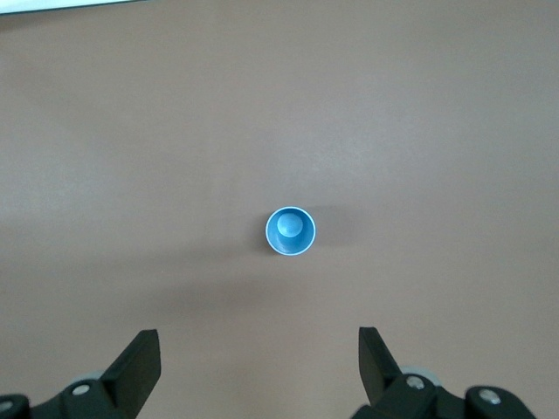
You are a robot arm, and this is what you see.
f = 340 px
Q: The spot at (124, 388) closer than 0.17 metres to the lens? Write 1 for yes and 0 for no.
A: 1
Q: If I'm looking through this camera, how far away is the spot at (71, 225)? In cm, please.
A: 64.9 centimetres
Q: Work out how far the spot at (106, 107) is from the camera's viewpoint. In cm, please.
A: 63.3 centimetres
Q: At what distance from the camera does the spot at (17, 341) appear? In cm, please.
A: 66.7 centimetres
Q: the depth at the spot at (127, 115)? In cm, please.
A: 63.3 centimetres
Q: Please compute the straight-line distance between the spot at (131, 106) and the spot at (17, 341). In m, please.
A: 0.520 metres
